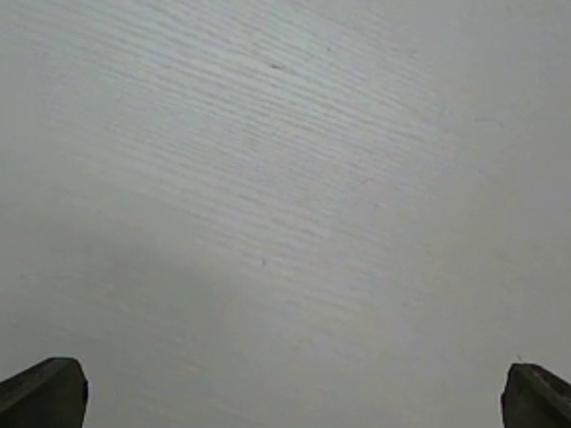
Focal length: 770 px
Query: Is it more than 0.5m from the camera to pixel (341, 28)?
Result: No
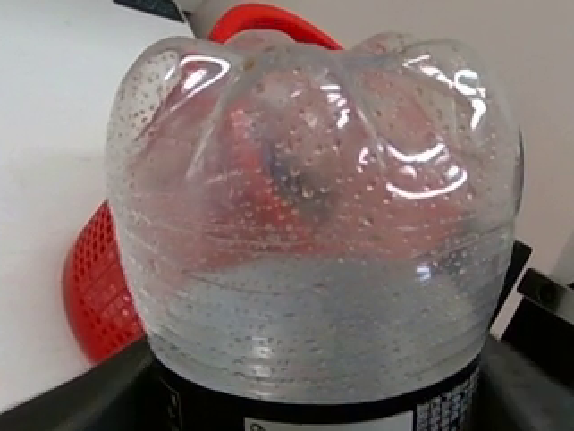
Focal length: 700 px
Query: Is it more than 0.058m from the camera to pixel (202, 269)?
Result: Yes
